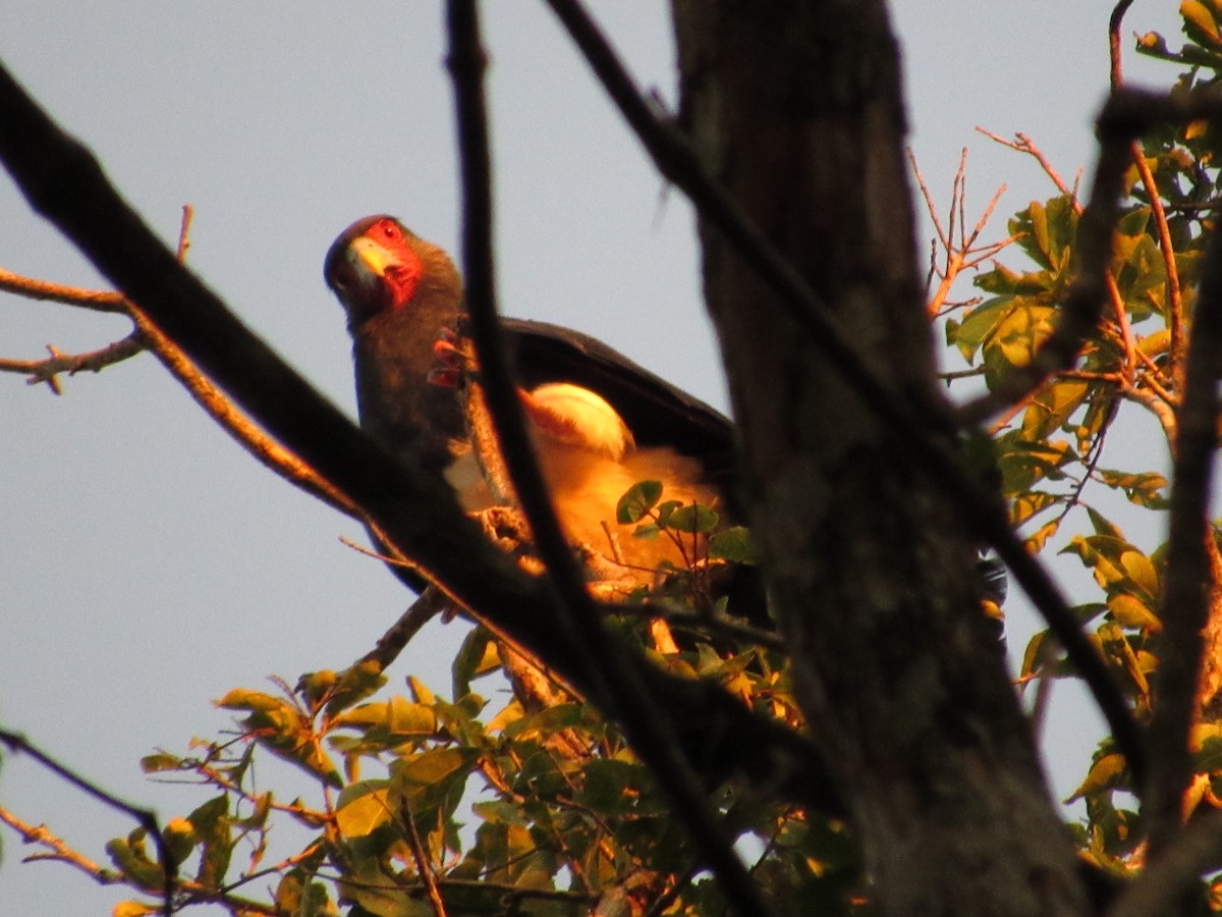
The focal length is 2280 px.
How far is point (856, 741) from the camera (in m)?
0.82
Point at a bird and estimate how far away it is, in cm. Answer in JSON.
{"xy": [555, 393], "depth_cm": 193.0}
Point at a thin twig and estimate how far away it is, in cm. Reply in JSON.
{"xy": [407, 628], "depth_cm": 154.3}
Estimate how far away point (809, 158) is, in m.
0.85
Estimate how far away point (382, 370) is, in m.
2.21
